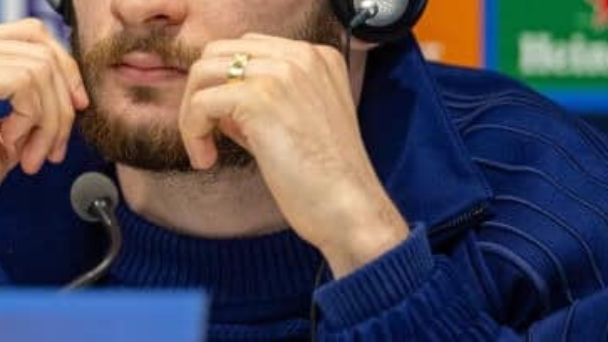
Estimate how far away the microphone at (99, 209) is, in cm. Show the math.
Edge pixels: (95, 170), (89, 286)
Physical span across the line of sight ≈ 6.0 cm
Apparent span = √((95 - 89)² + (286 - 170)²) = 116 px
Focal length ≈ 4540 px
Depth = focal length × physical span / apparent span = 4540 × 6.0 / 116 = 234.8 cm
